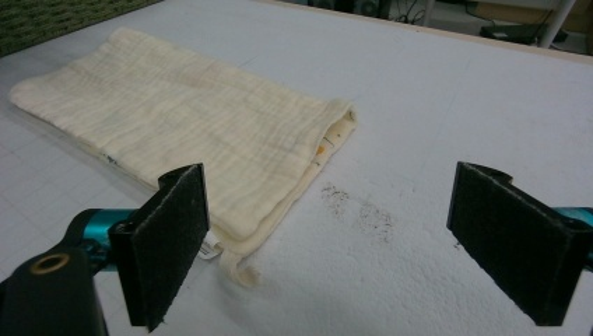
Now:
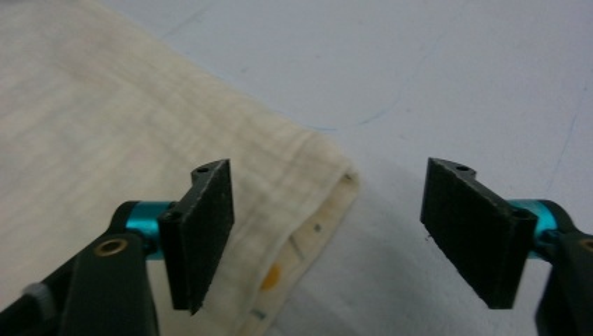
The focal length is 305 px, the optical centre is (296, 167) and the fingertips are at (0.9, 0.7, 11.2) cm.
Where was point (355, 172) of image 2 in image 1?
[355, 111]
